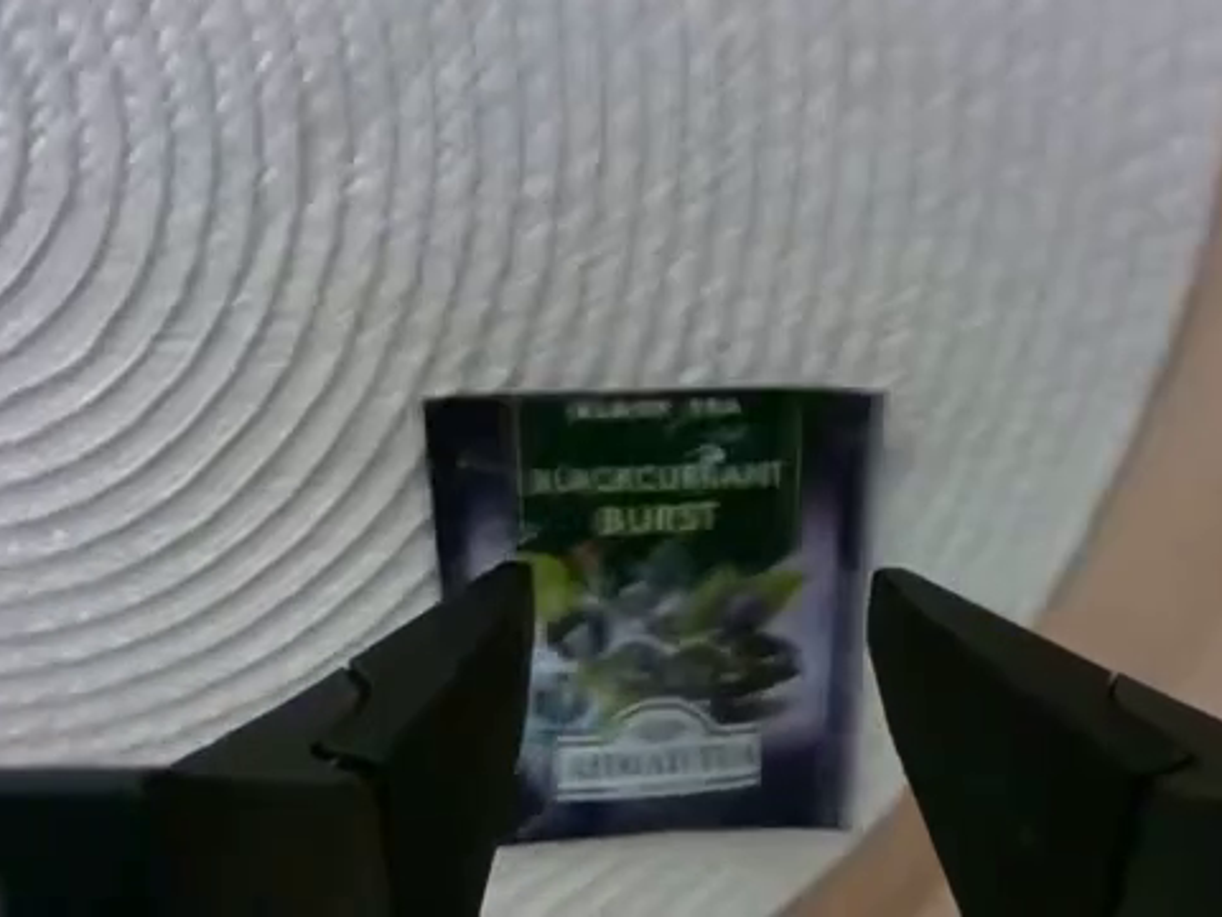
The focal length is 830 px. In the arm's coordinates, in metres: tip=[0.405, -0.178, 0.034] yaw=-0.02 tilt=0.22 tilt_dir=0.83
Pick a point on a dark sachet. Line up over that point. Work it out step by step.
Dark sachet: at (653, 612)
Spot straight below the gripper: (695, 570)
Offset right in the image: about -0.006 m
Offset up in the image: about -0.007 m
Image right, in the arm's axes = (cos(yaw), sin(yaw)) = (cos(-0.02), sin(-0.02)) = (1.000, -0.020)
Image up, in the arm's axes = (-sin(yaw), cos(yaw)) = (0.020, 1.000)
Move = offset right * image right + offset up * image up = -0.006 * (1.000, -0.020) + (-0.007) * (0.020, 1.000) = (-0.006, -0.007) m
Goal = tip + move = (0.405, -0.178) + (-0.006, -0.007) = (0.399, -0.185) m
Distance to move = sqrt((-0.006)^2 + (-0.007)^2) = 0.009 m
Lined up already (within 0.02 m)? 0.009 < 0.02, so yes
